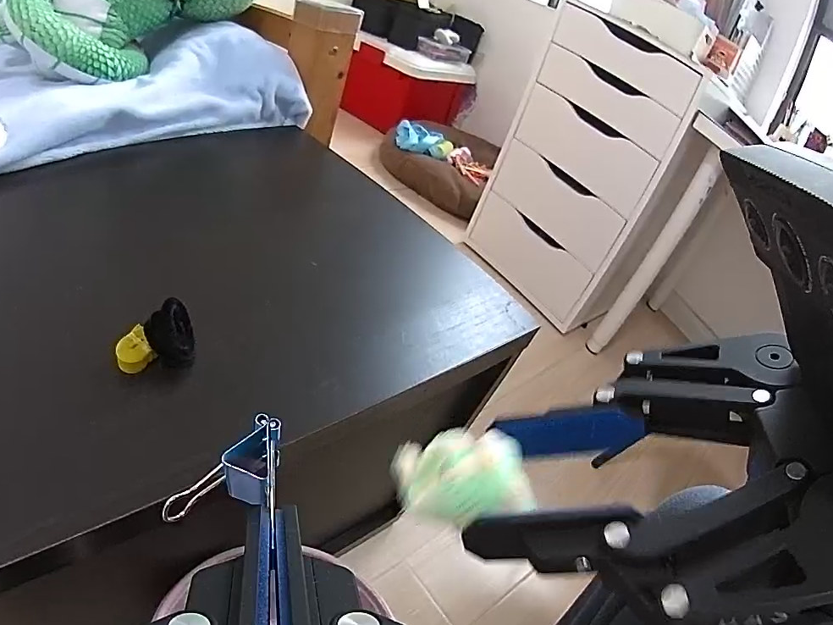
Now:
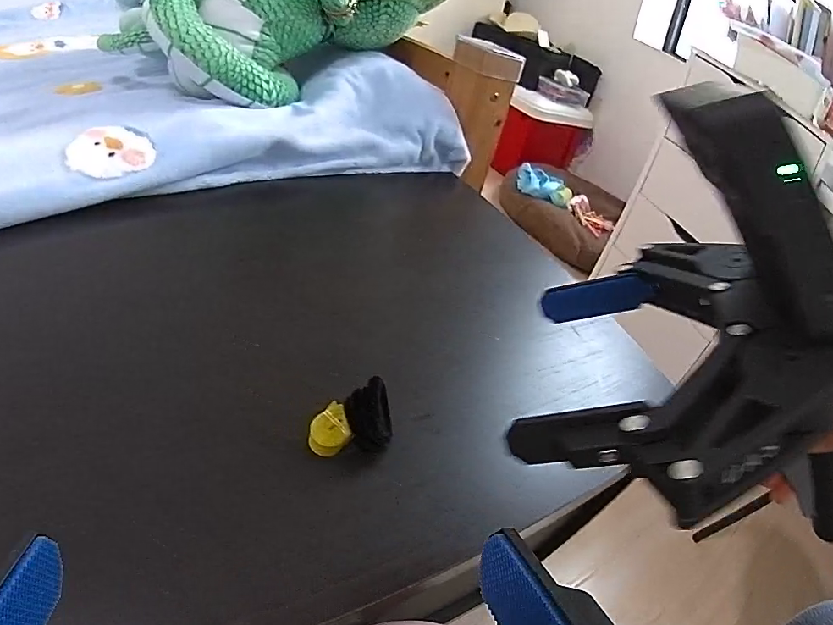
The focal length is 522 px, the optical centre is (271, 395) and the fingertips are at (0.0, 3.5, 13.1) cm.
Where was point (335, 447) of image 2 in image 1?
[138, 363]
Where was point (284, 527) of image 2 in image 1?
[93, 436]
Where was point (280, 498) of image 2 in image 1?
[91, 413]
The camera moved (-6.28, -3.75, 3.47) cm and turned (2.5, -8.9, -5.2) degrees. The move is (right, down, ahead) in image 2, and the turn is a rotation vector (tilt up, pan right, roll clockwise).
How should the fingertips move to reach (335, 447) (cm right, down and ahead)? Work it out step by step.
Same point in image 1: (138, 363)
Lens distortion: small
Corrected for the turn = (138, 363) rotated by (-2.5, 8.9, 5.2) degrees = (224, 378)
Shift in x = 224 - 335 = -111 px
Pixels from centre = 224 - 271 = -47 px
Depth = (focal length · move right - pixels from centre · move ahead) / shift = (522 · (-6.28) - (-47) · 3.47) / (-111) = (-3278.16 - (-163.09)) / (-111) = -3115.07 / (-111) = 28.1 cm
Right of the camera = (x - centre x) · depth / focal length = (335 - 271) · 28.1 / 522 = 3.4 cm
Down from the camera = (y - centre y) · depth / focal length = (447 - 395) · 28.1 / 522 = 2.8 cm
Offset = (right, down, depth) - fingertips = (3.4, 2.8, 28.1) - (0.0, 3.5, 13.1) = (3.4, -0.7, 15.0) cm
If I closed now, would that point be between the fingertips? no
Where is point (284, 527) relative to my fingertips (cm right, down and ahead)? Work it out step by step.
Same point in image 1: (93, 436)
Lens distortion: too large to triangulate
Depth ≈ 25.0 cm
Right of the camera = (x - centre x) · depth / focal length = (284 - 271) · 25.0 / 522 = 0.6 cm
Down from the camera = (y - centre y) · depth / focal length = (527 - 395) · 25.0 / 522 = 6.3 cm
Offset = (right, down, depth) - fingertips = (0.6, 6.3, 25.0) - (0.0, 3.5, 13.1) = (0.6, 2.8, 11.9) cm
If I closed now, would that point be between the fingertips? no
